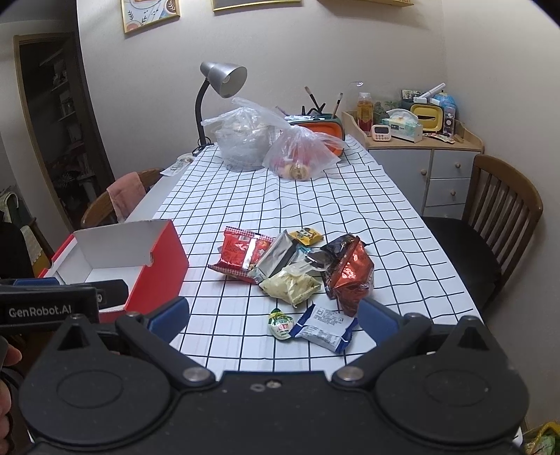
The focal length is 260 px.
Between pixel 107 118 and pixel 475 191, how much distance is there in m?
1.84

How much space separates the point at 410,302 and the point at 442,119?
101.4cm

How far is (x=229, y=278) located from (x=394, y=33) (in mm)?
1265

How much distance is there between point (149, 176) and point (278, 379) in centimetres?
109.7

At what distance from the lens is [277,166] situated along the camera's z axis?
756 millimetres

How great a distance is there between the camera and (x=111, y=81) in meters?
0.94

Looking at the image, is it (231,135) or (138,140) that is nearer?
(231,135)

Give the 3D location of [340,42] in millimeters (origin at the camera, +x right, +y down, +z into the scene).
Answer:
(288, -869, 887)

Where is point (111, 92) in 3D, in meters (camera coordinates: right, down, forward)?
(-0.838, -0.743, 0.982)

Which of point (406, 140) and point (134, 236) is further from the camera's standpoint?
point (406, 140)

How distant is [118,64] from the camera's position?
89.6 cm

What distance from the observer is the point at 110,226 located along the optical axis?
454 mm

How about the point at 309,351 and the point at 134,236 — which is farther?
the point at 134,236

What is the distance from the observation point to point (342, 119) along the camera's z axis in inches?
43.08

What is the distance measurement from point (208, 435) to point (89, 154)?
10.380 feet

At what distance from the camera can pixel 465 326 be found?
6.9cm

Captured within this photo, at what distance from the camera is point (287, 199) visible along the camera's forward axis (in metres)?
0.64

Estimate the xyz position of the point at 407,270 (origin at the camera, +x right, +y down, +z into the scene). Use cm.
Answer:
(23.2, 5.6, 41.5)

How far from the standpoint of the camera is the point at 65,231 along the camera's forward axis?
1765mm

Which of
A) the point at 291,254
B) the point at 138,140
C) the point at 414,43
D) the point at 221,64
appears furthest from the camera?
the point at 138,140

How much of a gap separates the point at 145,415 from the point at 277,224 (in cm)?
54.6

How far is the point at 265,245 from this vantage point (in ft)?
1.54

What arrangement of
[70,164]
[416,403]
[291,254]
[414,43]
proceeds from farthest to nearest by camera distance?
[70,164] > [414,43] > [291,254] > [416,403]
